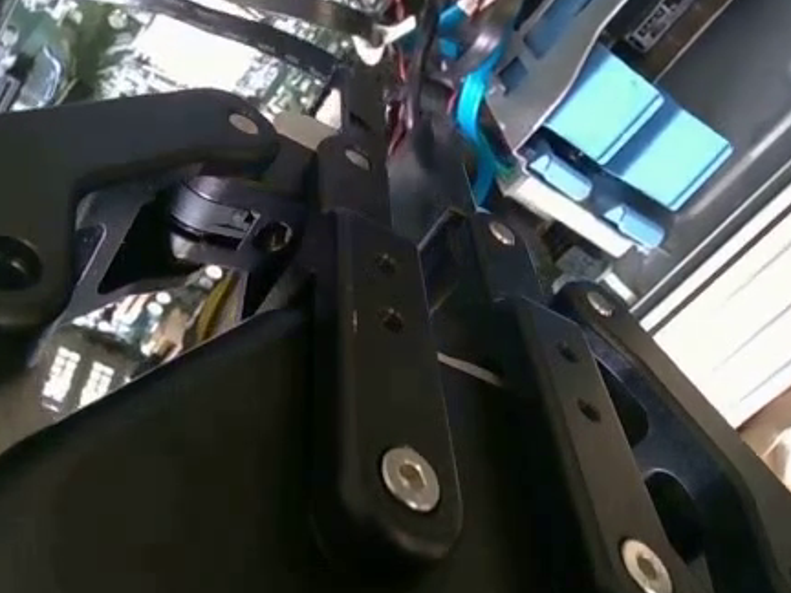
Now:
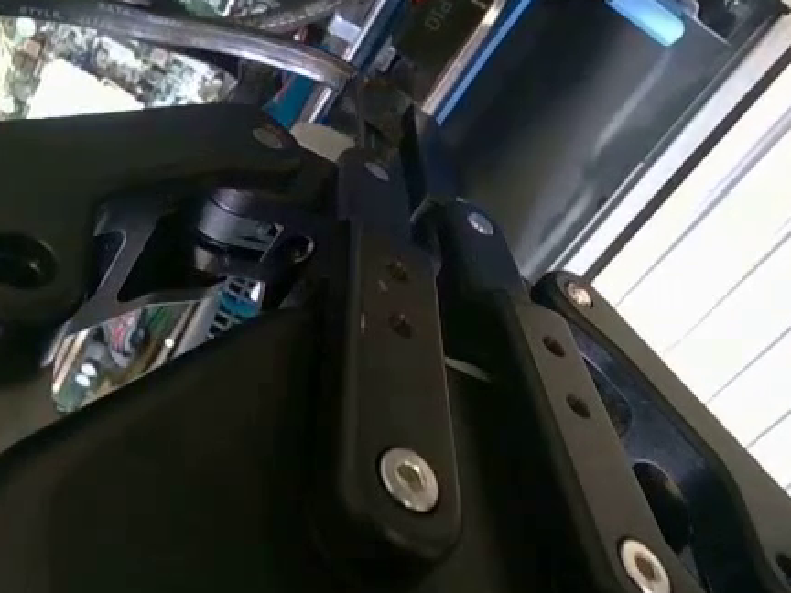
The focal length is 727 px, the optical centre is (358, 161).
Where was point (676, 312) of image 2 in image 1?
hidden
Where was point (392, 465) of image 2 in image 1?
on the gripper
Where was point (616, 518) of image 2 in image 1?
on the gripper
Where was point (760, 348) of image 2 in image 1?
[768, 260]
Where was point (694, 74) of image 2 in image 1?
out of view
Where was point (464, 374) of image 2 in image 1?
on the gripper
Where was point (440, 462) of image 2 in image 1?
on the gripper
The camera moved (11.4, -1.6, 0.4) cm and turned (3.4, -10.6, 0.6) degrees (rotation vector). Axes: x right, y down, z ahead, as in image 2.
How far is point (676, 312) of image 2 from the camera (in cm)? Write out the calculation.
In image 1: hidden, so can't triangulate
Estimated depth ≈ 36.5 cm
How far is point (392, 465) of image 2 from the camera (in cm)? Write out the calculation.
In image 1: it moves with the camera, so can't triangulate
Estimated depth ≈ 6.5 cm
